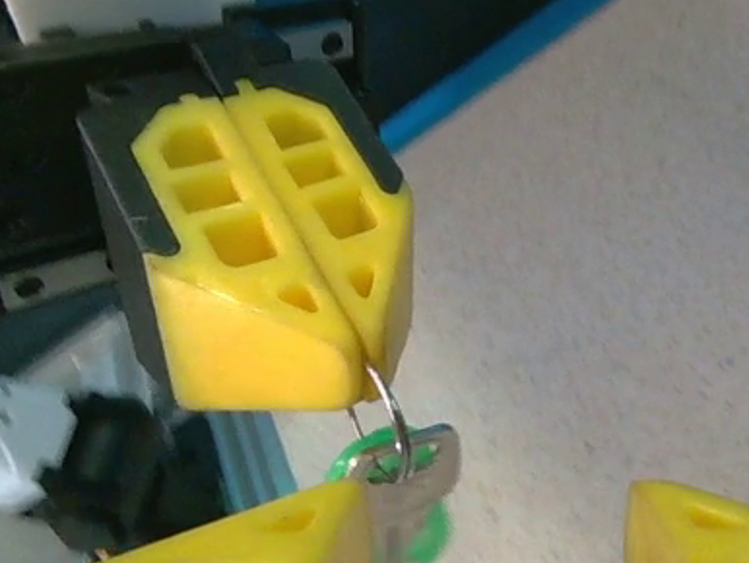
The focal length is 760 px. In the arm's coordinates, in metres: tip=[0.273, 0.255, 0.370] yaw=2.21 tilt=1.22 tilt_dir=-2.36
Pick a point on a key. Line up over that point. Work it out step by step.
Key: at (420, 455)
Spot straight below the gripper: below the picture
Error right in the picture ≈ -0.028 m
Error up in the picture ≈ 0.028 m
Picture right, in the arm's axes = (cos(yaw), sin(yaw)) = (cos(2.21), sin(2.21)) = (-0.597, 0.803)
Picture up, in the arm's axes = (-sin(yaw), cos(yaw)) = (-0.803, -0.597)
Move = error right × picture right + error up × picture up = -0.028 × (-0.597, 0.803) + 0.028 × (-0.803, -0.597) = (-0.006, -0.039) m
New position = tip + move = (0.273, 0.255) + (-0.006, -0.039) = (0.267, 0.216) m
Length of the move = √((-0.006)² + (-0.039)²) = 0.039 m
Lined up to begin with (within 0.02 m)? 0.039 ≥ 0.02, so no
